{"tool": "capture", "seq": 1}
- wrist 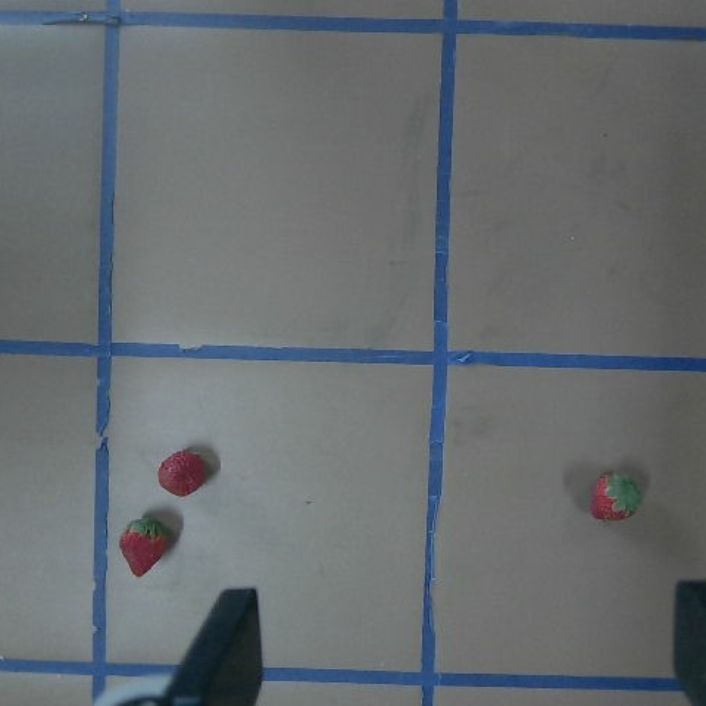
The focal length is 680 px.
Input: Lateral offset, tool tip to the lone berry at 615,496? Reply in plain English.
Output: I'd say 127 millimetres to the right.
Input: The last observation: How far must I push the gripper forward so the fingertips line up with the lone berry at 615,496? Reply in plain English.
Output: I'd say 311 millimetres.
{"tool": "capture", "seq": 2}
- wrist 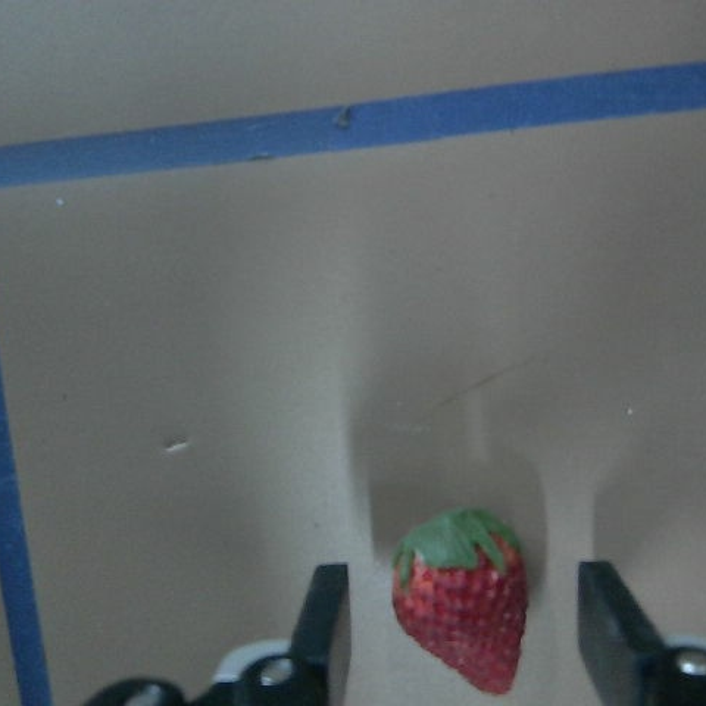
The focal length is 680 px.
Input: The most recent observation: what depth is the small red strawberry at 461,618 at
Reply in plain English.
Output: About 144 millimetres.
